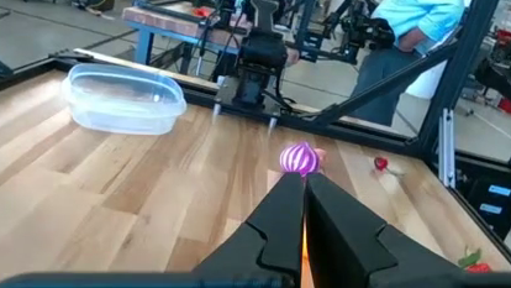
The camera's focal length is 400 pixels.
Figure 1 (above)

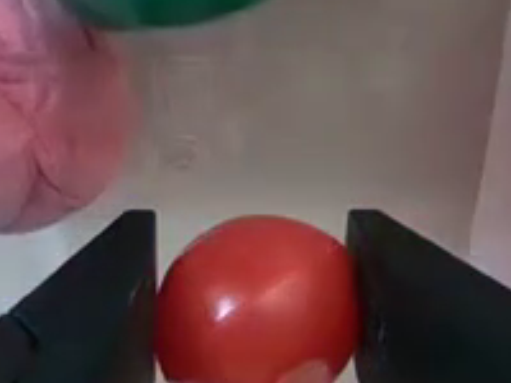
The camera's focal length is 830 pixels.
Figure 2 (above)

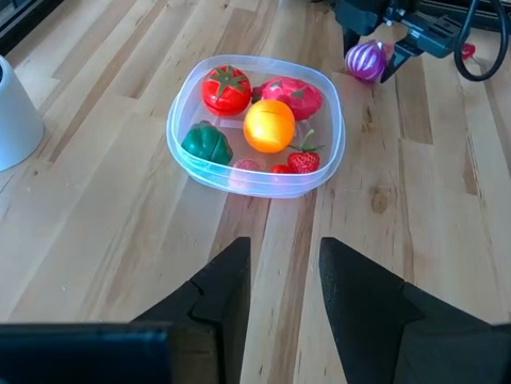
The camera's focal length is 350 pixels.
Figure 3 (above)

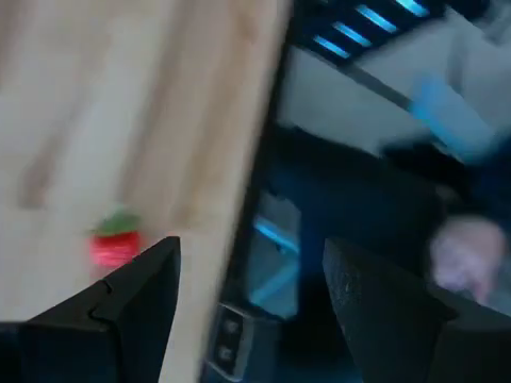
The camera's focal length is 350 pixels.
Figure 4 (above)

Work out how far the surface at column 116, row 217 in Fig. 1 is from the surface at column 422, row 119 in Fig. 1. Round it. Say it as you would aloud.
Seventy centimetres
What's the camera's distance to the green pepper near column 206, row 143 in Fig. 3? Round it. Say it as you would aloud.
Thirty-two centimetres
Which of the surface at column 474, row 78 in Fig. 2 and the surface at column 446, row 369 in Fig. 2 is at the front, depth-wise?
The surface at column 446, row 369 in Fig. 2
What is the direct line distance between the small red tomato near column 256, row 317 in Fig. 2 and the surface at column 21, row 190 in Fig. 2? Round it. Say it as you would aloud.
Three centimetres
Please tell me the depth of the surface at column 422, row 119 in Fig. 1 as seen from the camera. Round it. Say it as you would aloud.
Eighty-five centimetres
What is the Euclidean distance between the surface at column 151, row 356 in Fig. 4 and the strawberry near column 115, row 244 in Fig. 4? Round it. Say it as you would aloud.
Fifteen centimetres
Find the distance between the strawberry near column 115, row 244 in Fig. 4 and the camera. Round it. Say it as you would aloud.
Twenty-two centimetres
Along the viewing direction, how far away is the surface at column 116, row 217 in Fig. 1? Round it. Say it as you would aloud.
Thirty-eight centimetres
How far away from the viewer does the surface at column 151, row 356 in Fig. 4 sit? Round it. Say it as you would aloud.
Eight centimetres
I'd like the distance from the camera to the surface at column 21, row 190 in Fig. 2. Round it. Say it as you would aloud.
Eight centimetres
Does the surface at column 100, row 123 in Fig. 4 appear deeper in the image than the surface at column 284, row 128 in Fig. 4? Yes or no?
No
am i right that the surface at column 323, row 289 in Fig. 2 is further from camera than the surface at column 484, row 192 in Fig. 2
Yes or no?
No
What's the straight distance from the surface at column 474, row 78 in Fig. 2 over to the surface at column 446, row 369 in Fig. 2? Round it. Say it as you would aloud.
Five centimetres
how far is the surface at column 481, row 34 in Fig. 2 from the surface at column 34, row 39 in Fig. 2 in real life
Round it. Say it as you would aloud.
Six centimetres
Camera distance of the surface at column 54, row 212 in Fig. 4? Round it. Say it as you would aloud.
Twenty centimetres
